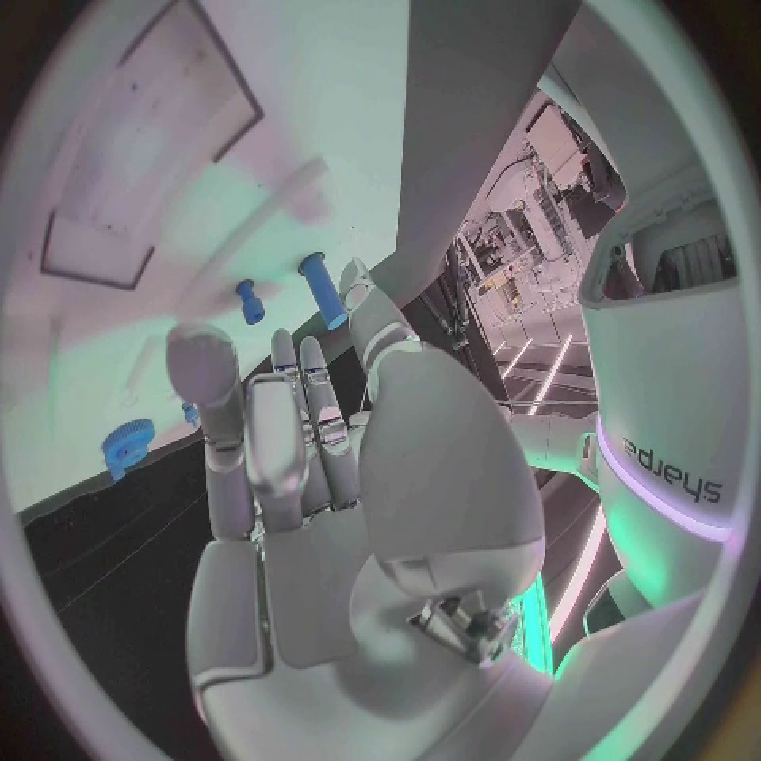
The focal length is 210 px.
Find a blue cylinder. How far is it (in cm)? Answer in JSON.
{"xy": [313, 268], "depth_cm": 13.9}
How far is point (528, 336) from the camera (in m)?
3.67
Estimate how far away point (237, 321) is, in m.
0.14
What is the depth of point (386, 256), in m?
0.24
